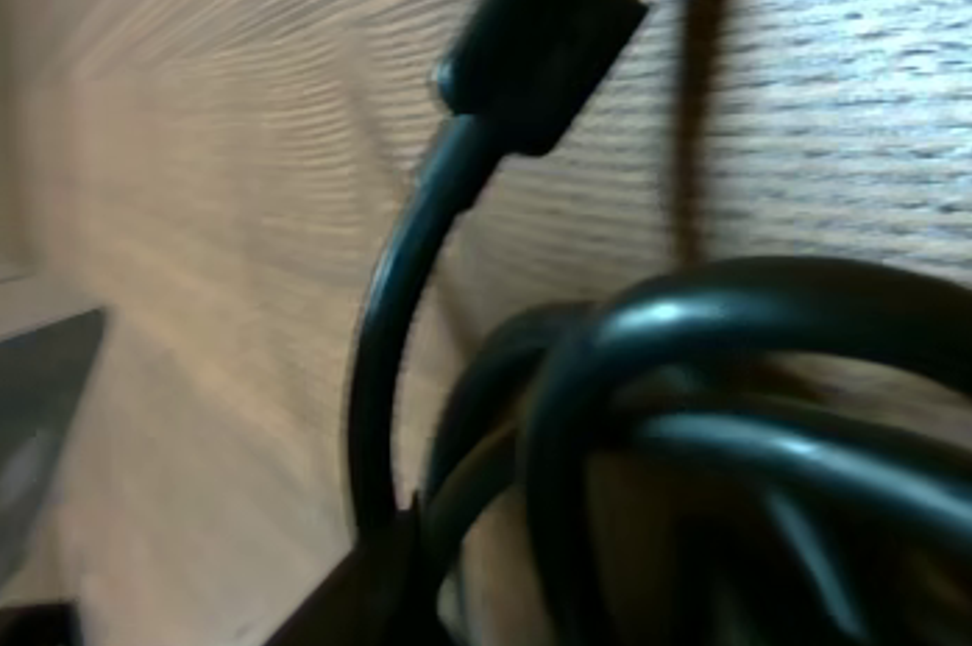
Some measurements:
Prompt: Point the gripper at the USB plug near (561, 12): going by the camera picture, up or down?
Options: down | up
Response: up

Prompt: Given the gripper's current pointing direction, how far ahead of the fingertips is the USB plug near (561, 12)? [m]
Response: 0.014 m.

